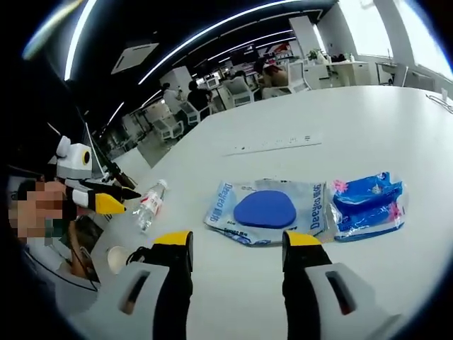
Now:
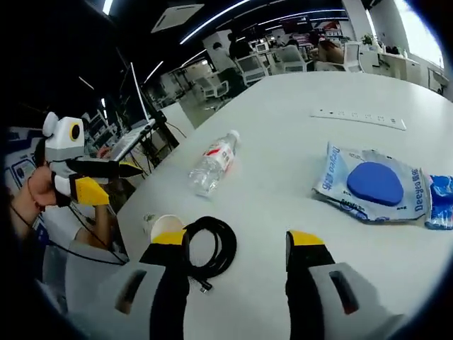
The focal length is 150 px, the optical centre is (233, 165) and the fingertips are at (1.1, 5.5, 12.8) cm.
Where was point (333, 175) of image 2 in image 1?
[222, 209]
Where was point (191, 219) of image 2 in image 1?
[134, 249]
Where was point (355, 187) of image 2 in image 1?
[239, 216]
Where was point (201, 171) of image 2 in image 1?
[137, 215]
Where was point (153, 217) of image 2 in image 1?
[109, 247]
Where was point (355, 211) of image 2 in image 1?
[236, 237]
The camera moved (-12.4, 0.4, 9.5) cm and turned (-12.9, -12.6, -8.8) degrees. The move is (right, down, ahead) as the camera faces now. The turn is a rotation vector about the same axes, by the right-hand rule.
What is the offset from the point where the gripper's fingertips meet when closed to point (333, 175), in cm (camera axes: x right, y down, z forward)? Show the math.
Match in image 1: (222, 209)
Lens distortion: too large to triangulate
Estimated depth ≈ 19.7 cm
Right of the camera ≈ 15.7 cm
Down from the camera ≈ 1.5 cm
From the fingertips = (right, down, depth) - fingertips = (15.7, 1.5, 19.7) - (1.1, 5.5, 12.8) = (14.6, -4.0, 6.9) cm
Would closing now pinch that exact spot? no
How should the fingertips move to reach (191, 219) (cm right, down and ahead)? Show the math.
Match in image 1: (134, 249)
Lens distortion: too large to triangulate
Estimated depth ≈ 27.1 cm
Right of the camera ≈ -8.2 cm
Down from the camera ≈ 10.6 cm
From the fingertips = (right, down, depth) - fingertips = (-8.2, 10.6, 27.1) - (1.1, 5.5, 12.8) = (-9.3, 5.1, 14.3) cm
Would closing now pinch that exact spot? no
